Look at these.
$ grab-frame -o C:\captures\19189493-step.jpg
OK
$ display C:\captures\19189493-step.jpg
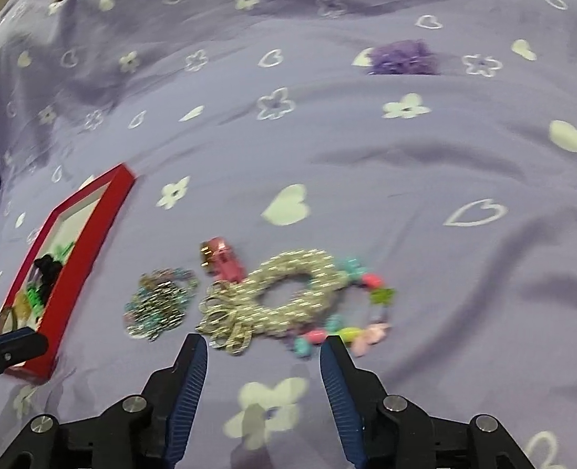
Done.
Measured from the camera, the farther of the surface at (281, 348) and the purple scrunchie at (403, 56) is the purple scrunchie at (403, 56).
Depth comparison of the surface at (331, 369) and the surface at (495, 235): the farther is the surface at (495, 235).
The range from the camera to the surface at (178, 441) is 6.9 centimetres.
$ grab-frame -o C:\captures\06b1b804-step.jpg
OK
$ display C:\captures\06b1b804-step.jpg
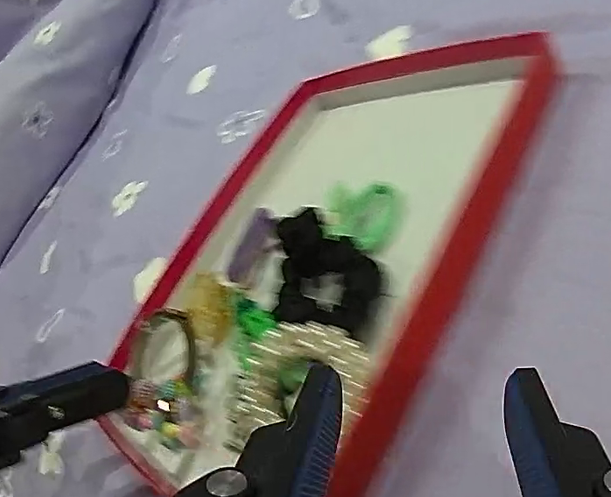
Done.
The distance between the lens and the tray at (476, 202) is 21.4 centimetres.
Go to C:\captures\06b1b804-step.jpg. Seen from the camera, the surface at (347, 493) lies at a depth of 17.6 centimetres.
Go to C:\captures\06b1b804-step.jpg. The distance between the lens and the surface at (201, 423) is 27.0 centimetres.
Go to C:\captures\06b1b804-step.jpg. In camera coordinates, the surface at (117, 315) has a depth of 39.9 centimetres.
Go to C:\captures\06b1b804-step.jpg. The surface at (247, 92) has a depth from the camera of 48.3 centimetres.
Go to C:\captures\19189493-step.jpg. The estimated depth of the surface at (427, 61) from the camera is 27.1 centimetres.
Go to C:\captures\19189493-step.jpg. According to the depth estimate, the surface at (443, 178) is 20.3 centimetres from the camera.
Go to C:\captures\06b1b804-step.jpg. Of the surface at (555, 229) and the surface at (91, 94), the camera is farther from the surface at (91, 94).
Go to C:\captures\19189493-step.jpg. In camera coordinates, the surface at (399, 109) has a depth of 26.7 centimetres.
